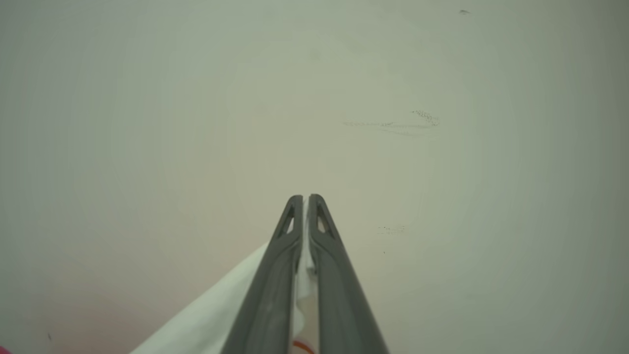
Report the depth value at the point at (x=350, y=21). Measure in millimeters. Approximately 253mm.
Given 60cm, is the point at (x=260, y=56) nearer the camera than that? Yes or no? Yes.
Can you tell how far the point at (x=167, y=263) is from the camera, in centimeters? 27.6cm.
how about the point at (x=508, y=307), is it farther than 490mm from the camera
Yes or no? No.
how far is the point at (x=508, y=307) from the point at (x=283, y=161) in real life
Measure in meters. I'd say 0.277m.
